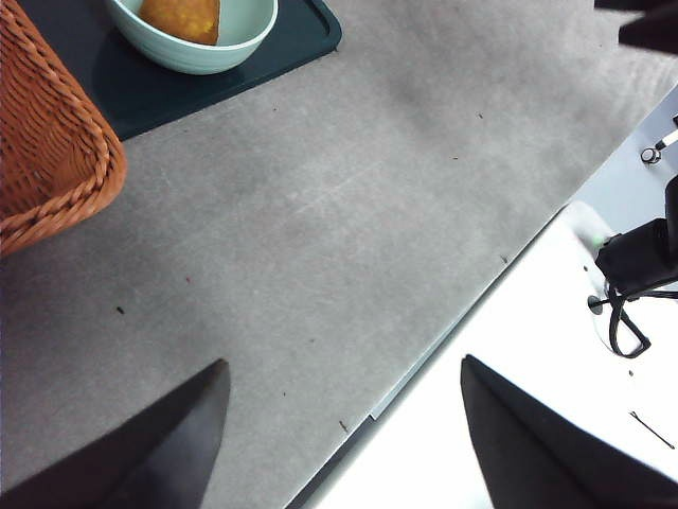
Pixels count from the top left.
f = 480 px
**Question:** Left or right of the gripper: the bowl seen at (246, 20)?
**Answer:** left

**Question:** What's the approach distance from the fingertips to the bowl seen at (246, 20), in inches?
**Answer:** 12.1 inches

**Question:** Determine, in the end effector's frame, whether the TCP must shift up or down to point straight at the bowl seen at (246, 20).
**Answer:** up

